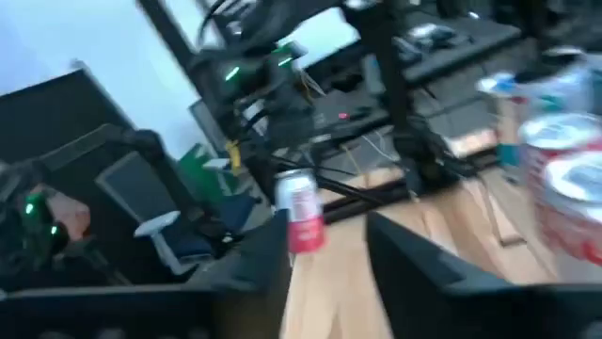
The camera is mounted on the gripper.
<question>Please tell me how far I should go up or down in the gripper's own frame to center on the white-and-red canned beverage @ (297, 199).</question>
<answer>Down by 143 mm.</answer>
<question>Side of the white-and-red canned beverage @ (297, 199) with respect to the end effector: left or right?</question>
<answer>Left.</answer>
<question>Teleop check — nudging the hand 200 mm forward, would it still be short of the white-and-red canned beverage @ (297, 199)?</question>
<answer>Yep.</answer>
